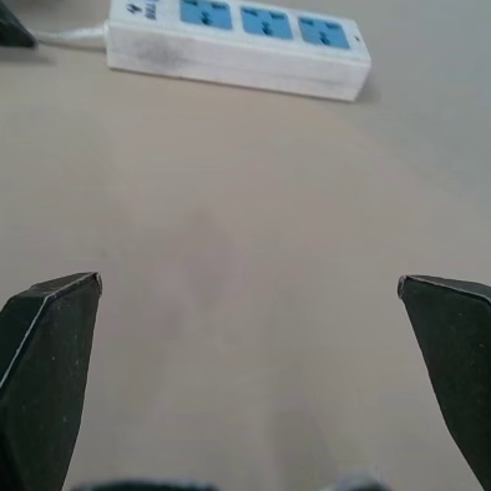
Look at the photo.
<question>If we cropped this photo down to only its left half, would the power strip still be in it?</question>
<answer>Yes</answer>
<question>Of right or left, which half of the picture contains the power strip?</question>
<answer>Left</answer>
